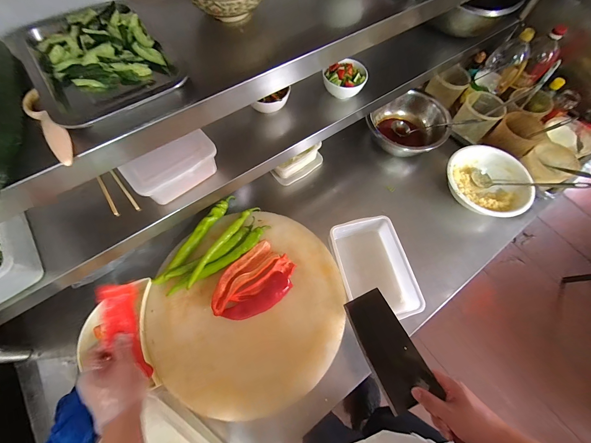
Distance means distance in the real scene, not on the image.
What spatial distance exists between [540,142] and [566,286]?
1.296 m

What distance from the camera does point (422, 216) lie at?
853 millimetres

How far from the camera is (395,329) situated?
0.541m

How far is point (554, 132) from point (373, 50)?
0.765m

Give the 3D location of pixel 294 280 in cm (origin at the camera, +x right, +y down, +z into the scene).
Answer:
(-0.3, 14.7, 64.8)

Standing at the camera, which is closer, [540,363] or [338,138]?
[338,138]

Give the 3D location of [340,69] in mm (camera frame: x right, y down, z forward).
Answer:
(117, -387, 654)

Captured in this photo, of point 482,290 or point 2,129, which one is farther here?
point 482,290

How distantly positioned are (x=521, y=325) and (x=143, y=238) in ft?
6.579

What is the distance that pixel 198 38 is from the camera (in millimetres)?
505

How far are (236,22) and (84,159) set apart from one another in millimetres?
434

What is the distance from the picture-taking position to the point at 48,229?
540 millimetres

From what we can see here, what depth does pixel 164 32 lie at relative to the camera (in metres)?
0.490

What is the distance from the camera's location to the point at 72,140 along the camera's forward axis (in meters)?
0.348

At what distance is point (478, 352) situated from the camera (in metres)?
1.484

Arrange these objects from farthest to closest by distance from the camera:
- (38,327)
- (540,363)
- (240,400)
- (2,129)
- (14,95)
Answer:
(540,363) → (38,327) → (240,400) → (14,95) → (2,129)

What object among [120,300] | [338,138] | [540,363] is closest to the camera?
[120,300]

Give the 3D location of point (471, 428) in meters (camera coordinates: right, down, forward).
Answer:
(0.277, 0.325, 0.405)

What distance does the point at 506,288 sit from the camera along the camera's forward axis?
5.365 feet

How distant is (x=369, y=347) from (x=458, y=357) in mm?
1364

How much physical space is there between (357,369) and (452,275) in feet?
1.266

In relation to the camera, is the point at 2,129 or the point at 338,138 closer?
the point at 2,129

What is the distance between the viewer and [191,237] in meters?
0.673
